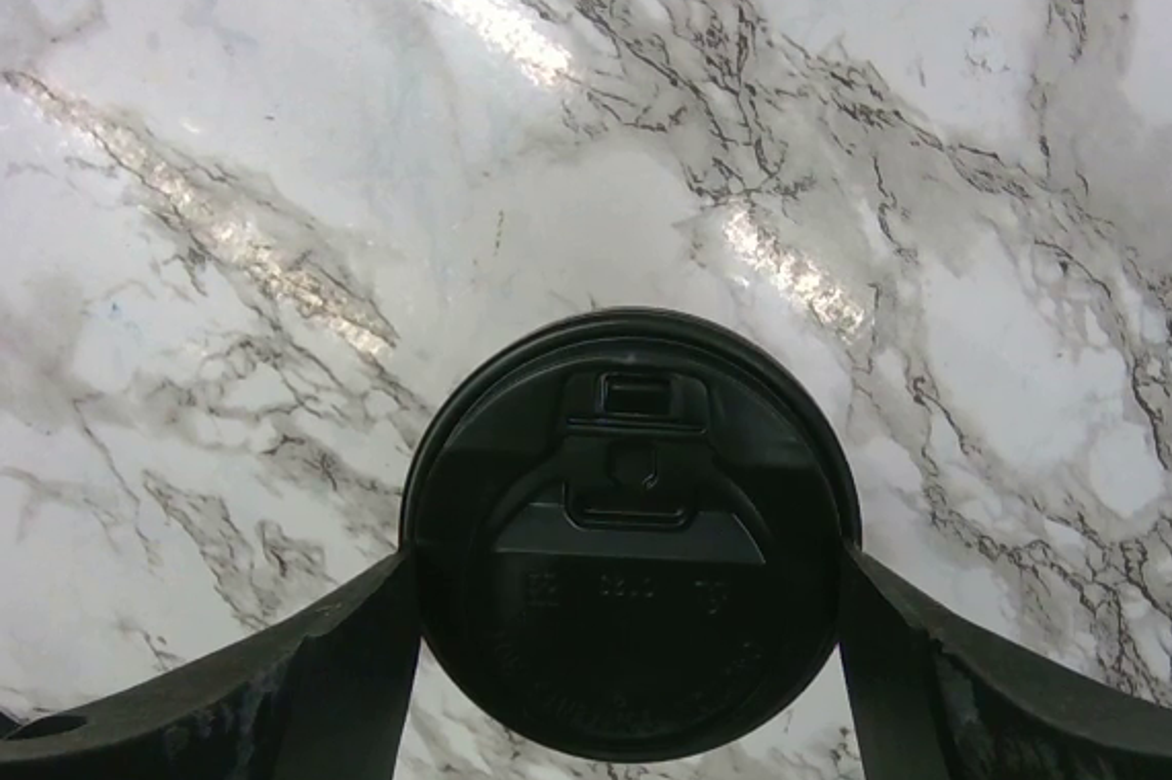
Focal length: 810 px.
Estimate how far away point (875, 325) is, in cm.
25.3
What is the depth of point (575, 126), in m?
0.24
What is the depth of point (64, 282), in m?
0.25
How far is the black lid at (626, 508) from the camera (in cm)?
15.2
